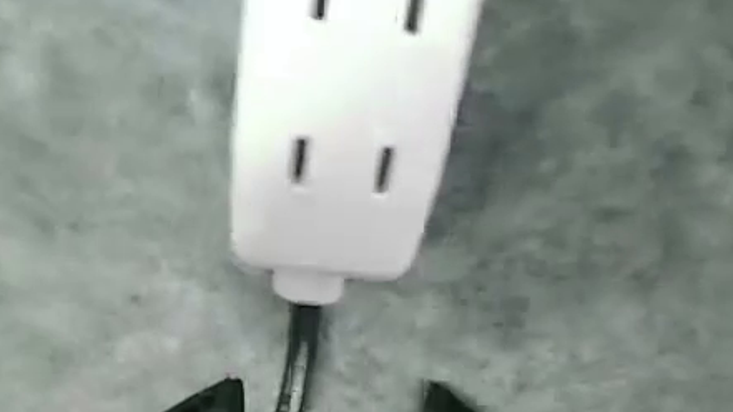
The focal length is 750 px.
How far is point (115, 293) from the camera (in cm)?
13.5
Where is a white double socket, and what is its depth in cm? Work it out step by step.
Position in the image: (353, 97)
Edges: (235, 90), (453, 127)
Size in pixels = sqrt((453 - 235)^2 + (127 - 90)^2) = 221 px
Physical size: about 3.0 cm
Distance from the camera = focal length * physical size / size in pixels = 750 * 3.0 / 221 = 10.2 cm
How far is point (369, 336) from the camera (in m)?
0.137
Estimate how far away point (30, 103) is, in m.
0.121
